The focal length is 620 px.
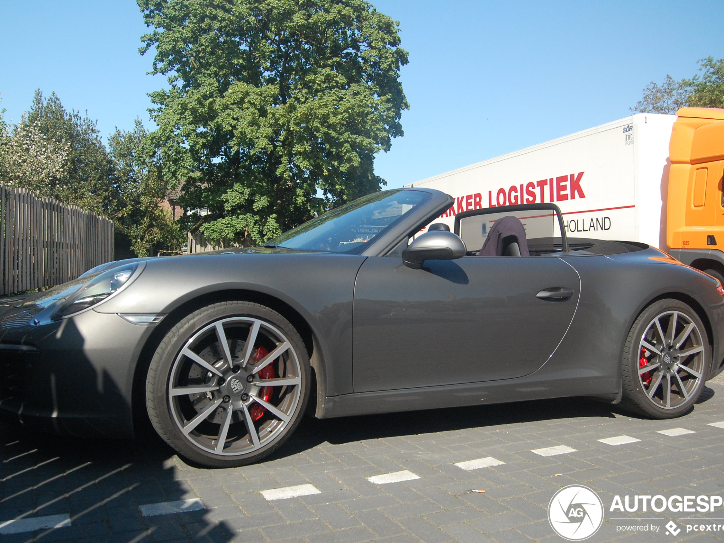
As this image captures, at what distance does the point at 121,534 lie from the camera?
2.21 meters

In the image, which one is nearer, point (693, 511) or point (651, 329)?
point (693, 511)

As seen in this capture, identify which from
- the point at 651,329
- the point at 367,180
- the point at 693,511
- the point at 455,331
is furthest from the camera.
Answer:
the point at 367,180

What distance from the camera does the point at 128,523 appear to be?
90.4 inches

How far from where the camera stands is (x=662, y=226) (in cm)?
1034

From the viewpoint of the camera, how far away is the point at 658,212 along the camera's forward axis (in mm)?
10277

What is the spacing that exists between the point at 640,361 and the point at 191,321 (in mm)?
2803

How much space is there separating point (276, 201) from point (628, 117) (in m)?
20.7

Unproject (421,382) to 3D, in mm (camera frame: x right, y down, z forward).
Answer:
(315, 589, 3277)

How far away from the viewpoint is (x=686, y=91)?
118 ft

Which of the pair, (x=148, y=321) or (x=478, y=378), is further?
(x=478, y=378)

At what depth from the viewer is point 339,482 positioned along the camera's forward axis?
2.80 meters

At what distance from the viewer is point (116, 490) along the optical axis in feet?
8.58

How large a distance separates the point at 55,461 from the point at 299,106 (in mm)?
24129

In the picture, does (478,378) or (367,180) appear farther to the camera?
(367,180)

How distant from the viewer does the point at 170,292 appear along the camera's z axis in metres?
2.82

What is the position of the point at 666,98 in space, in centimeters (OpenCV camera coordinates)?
(1791, -1021, 3681)

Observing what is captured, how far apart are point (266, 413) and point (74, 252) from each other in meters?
14.2

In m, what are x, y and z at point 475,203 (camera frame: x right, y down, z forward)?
(2.52, -1.50, 13.75)

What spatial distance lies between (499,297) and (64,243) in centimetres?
1348

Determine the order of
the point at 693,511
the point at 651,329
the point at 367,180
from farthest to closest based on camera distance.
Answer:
1. the point at 367,180
2. the point at 651,329
3. the point at 693,511

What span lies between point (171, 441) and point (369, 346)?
105cm

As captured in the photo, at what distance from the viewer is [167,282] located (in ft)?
9.34
